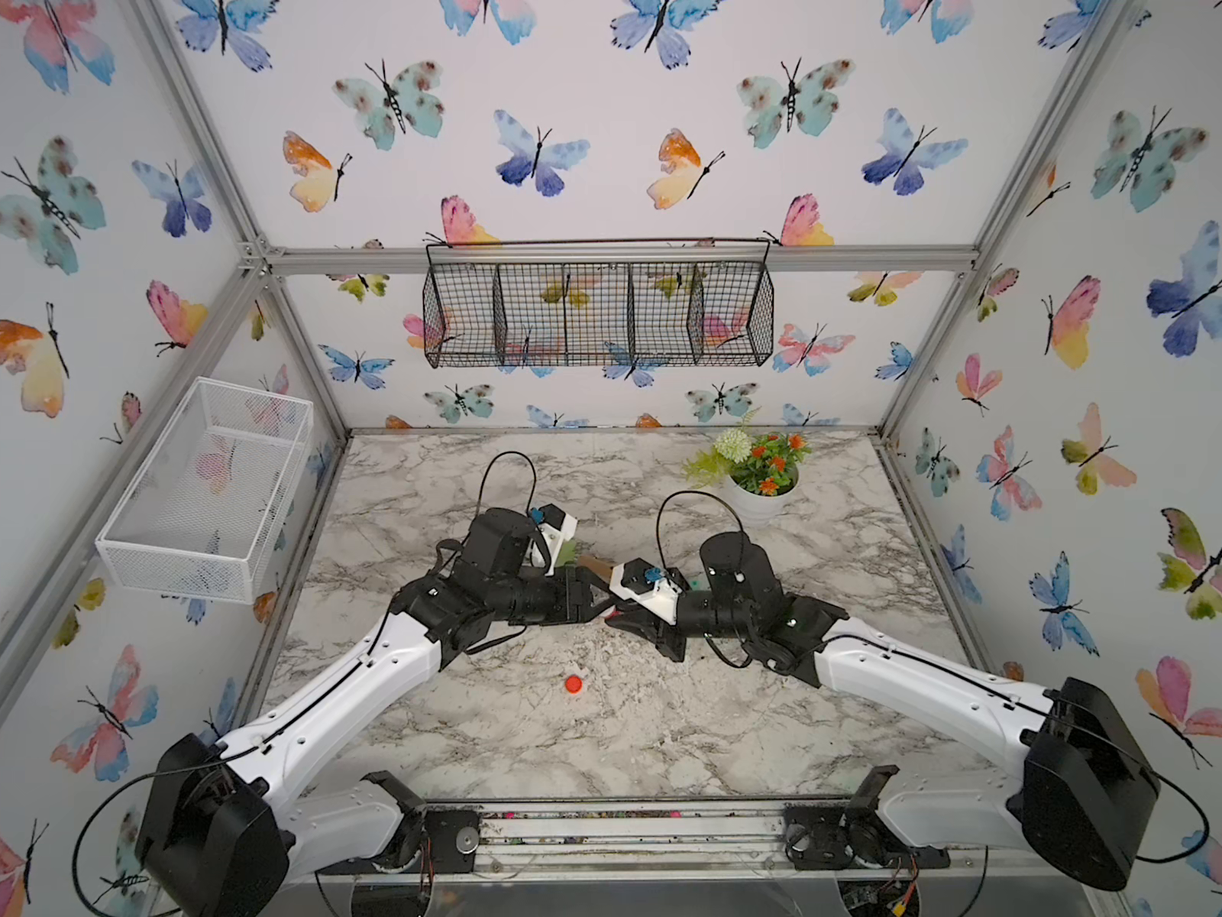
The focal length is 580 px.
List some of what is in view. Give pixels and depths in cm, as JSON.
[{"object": "potted flower plant", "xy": [756, 472], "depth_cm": 99.5}]
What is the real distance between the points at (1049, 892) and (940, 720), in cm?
47.4
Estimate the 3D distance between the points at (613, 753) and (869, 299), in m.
0.889
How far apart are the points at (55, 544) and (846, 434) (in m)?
1.288
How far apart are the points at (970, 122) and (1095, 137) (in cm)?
15.0
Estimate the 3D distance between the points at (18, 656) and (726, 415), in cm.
113.0
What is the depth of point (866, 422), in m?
1.267
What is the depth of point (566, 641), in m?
0.934
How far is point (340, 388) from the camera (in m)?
1.181
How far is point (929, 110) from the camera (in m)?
0.805
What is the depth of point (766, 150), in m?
0.851
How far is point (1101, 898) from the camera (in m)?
0.717
